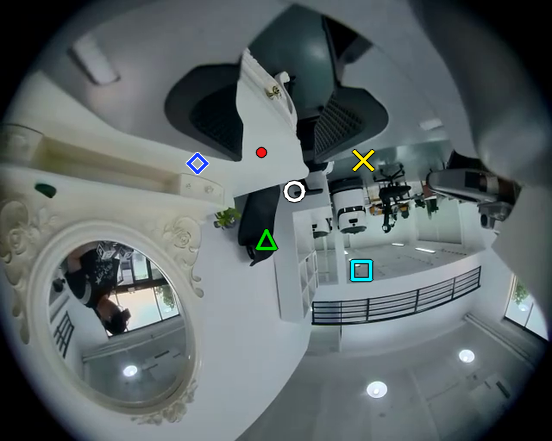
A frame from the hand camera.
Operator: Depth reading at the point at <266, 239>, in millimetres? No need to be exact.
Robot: 998 mm.
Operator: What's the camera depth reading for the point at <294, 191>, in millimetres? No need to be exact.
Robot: 1198 mm.
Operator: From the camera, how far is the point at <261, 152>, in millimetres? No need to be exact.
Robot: 305 mm.
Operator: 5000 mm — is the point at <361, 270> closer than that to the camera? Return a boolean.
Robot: True
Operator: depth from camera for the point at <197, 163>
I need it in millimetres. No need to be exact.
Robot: 298 mm.
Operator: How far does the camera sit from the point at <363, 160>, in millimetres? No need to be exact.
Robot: 1600 mm.
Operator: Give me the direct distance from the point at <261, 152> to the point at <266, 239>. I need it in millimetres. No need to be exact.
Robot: 757 mm.
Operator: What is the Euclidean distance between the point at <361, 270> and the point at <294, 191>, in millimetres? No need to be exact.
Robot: 3790 mm.
